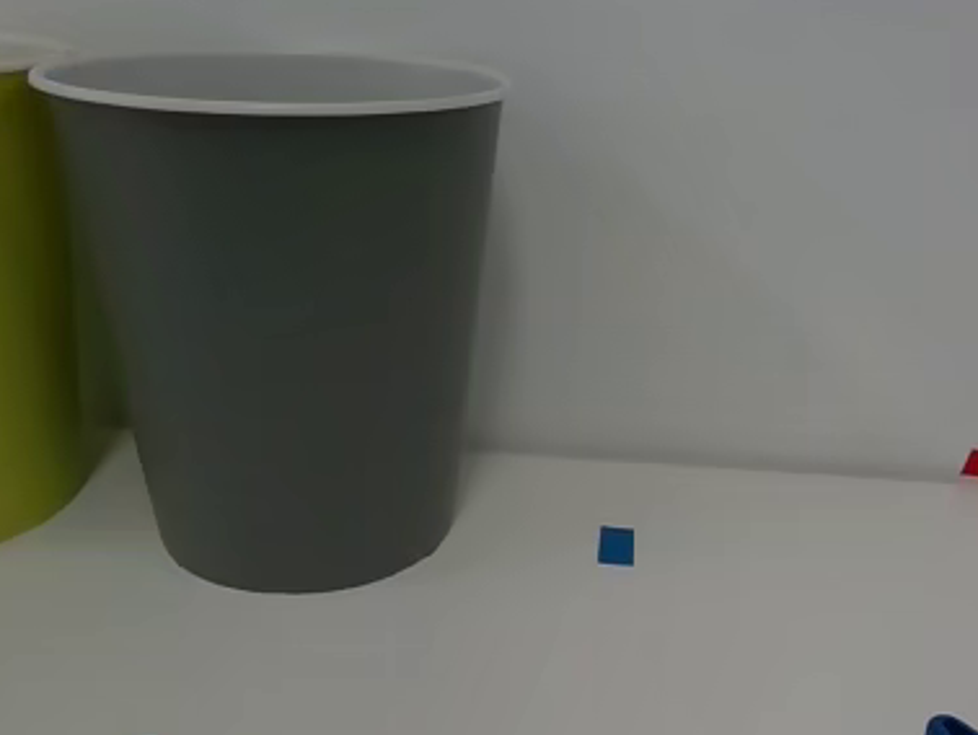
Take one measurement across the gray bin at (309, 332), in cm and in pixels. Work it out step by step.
Real size ~ 28.4 cm
Edge pixels: (256, 590), (268, 55)
Size in pixels = sqrt((268 - 256)**2 + (590 - 55)**2) = 535 px
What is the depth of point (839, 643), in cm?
48.0
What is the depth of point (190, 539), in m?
0.491
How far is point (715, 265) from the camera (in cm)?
58.9
